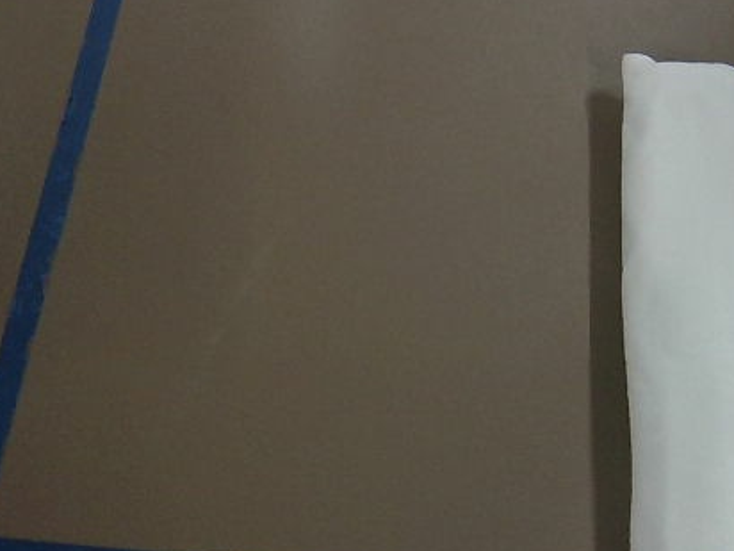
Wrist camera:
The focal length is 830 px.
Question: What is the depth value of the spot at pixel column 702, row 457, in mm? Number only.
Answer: 331

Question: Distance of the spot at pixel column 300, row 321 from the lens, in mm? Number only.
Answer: 321

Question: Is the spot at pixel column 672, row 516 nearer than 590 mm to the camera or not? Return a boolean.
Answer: True

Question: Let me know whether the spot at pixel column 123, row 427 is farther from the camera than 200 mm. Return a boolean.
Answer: True

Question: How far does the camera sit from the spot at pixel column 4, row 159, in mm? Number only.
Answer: 317

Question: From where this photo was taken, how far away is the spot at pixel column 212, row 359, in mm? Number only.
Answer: 312

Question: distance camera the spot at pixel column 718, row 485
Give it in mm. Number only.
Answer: 329

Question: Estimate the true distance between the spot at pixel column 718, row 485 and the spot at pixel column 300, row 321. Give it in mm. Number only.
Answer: 183

